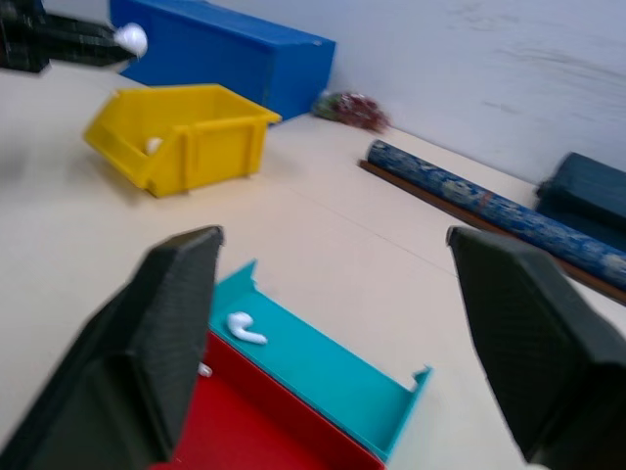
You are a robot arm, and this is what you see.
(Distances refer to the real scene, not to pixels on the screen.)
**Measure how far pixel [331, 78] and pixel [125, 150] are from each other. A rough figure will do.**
23 inches

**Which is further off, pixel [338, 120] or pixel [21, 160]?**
pixel [338, 120]

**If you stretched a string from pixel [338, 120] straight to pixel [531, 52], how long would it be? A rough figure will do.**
14 inches

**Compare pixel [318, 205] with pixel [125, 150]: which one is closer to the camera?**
pixel [125, 150]

